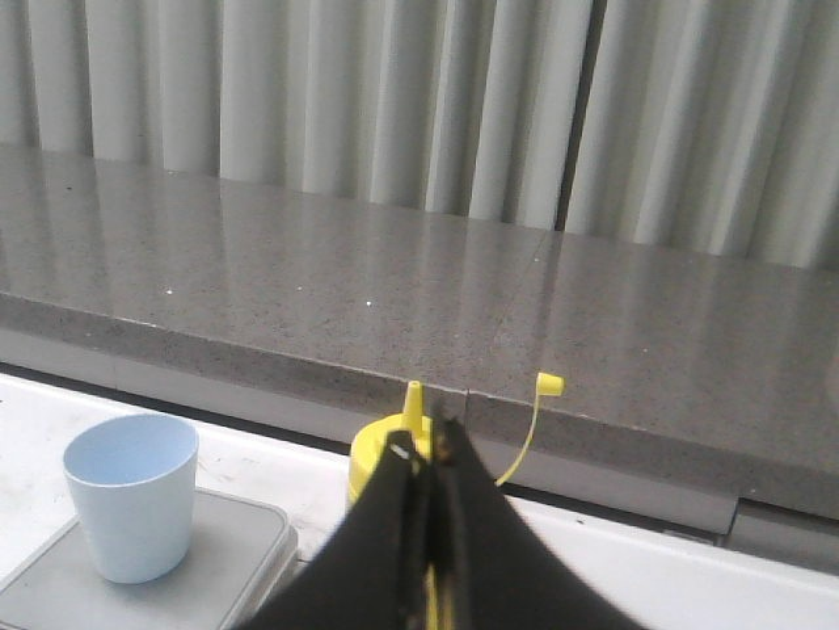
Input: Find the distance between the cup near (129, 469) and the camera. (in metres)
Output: 0.412 metres
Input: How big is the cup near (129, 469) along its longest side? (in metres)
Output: 0.099 metres
